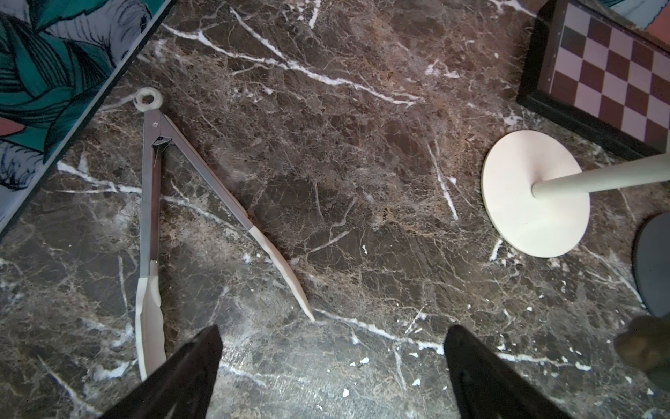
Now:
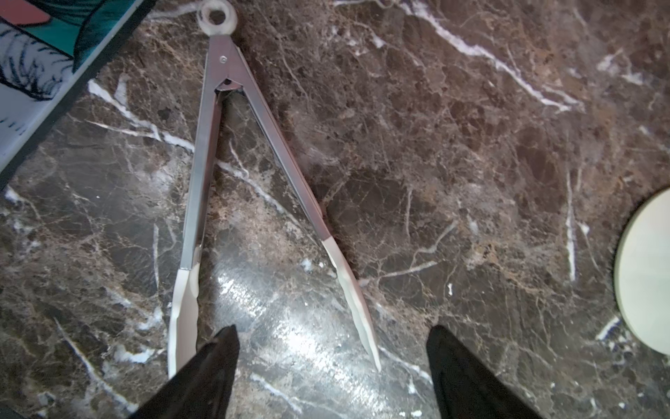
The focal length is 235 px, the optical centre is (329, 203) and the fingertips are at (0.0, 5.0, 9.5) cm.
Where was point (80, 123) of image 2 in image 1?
[52, 193]
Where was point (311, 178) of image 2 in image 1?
[238, 192]
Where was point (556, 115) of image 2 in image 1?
[407, 109]
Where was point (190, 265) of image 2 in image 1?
[147, 274]
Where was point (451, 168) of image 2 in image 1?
[341, 161]
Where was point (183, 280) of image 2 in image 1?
[143, 285]
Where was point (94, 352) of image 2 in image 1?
[75, 377]
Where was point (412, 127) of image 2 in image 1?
[306, 140]
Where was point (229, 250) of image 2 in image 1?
[182, 262]
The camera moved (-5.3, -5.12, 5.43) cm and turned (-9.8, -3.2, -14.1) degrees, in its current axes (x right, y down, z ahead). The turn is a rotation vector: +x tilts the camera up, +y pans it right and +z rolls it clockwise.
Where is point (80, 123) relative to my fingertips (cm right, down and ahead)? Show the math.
Same point in image 1: (52, 193)
Lens distortion: small, but non-square pixels can throw off triangulation
Estimated depth: about 15.7 cm
Right of the camera: about -16.7 cm
Down from the camera: about -5.0 cm
From the fingertips = (right, down, depth) - fingertips = (-16.7, -5.0, 15.7) - (0.0, 5.0, 9.5) = (-16.7, -10.0, 6.2) cm
Between the fingers? no
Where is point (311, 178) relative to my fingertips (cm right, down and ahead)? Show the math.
Same point in image 1: (238, 192)
Lens distortion: small
Without the rotation = (238, 192) rotated by (9.8, 3.2, 14.1) degrees = (261, 131)
Shift in x = 261 - 311 = -50 px
Pixels from centre = 261 - 329 = -68 px
Depth = (focal length * move right - pixels from centre * move ahead) / shift = (235 * (-5.3) - (-68) * 5.43) / (-50) = (-1245.5 - (-369.24)) / (-50) = -876.26 / (-50) = 17.5 cm
Right of the camera: about -1.3 cm
Down from the camera: about -1.7 cm
From the fingertips = (right, down, depth) - fingertips = (-1.3, -1.7, 17.5) - (0.0, 5.0, 9.5) = (-1.3, -6.7, 8.0) cm
Between the fingers? no
